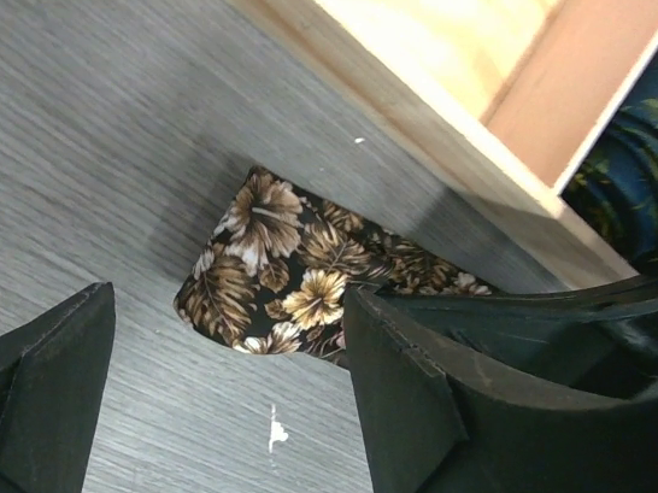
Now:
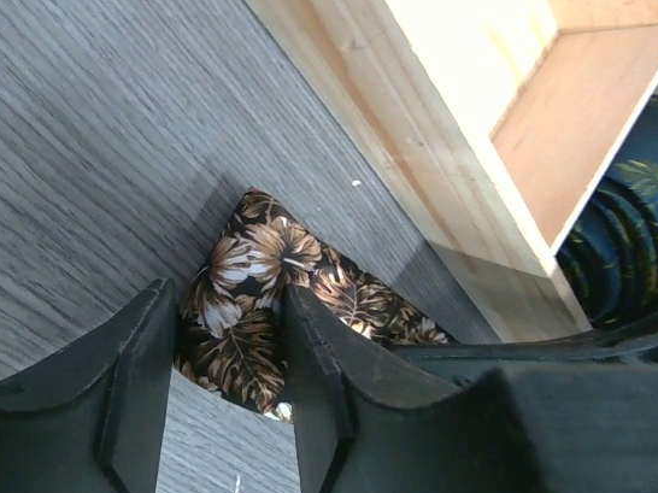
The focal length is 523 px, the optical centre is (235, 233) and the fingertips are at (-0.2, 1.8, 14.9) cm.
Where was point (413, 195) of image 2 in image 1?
[416, 148]
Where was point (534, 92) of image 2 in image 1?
[565, 18]
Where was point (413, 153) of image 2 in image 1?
[393, 111]
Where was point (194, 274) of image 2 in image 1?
[208, 237]
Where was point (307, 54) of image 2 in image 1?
[280, 34]
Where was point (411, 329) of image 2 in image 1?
[421, 275]
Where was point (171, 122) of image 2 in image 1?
[166, 113]
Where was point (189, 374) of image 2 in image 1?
[198, 327]
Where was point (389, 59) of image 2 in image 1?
[331, 35]
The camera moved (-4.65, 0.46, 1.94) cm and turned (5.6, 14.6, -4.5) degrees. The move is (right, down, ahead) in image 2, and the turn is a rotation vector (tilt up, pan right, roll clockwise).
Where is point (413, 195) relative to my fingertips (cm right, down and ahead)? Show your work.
Match in image 1: (416, 148)
Lens distortion: small
Without the rotation = (416, 148) rotated by (-5.6, -14.6, 4.5) degrees = (279, 212)
Parallax in x = 279 - 413 = -134 px
Pixels from centre = 279 - 235 = 44 px
Depth = (focal length × move right - pixels from centre × move ahead) / parallax = (523 × (-4.65) - 44 × 1.94) / (-134) = (-2431.95 - 85.36) / (-134) = -2517.31 / (-134) = 18.8 cm
Right of the camera = (x - centre x) × depth / focal length = (413 - 235) × 18.8 / 523 = 6.4 cm
Down from the camera = (y - centre y) × depth / focal length = (195 - 233) × 18.8 / 523 = -1.4 cm
Offset = (right, down, depth) - fingertips = (6.4, -1.4, 18.8) - (-0.2, 1.8, 14.9) = (6.6, -3.2, 3.9) cm
Would the fingertips close on that exact spot? no
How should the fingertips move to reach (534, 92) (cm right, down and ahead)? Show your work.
Match in image 1: (565, 18)
Lens distortion: small
Without the rotation = (565, 18) rotated by (-5.6, -14.6, 4.5) degrees = (406, 114)
Parallax in x = 406 - 534 = -128 px
Pixels from centre = 406 - 235 = 171 px
Depth = (focal length × move right - pixels from centre × move ahead) / parallax = (523 × (-4.65) - 171 × 1.94) / (-128) = (-2431.95 - 331.74) / (-128) = -2763.69 / (-128) = 21.6 cm
Right of the camera ≈ 12.5 cm
Down from the camera ≈ -5.9 cm
Offset = (right, down, depth) - fingertips = (12.5, -5.9, 21.6) - (-0.2, 1.8, 14.9) = (12.7, -7.7, 6.7) cm
Would the fingertips close on that exact spot? no
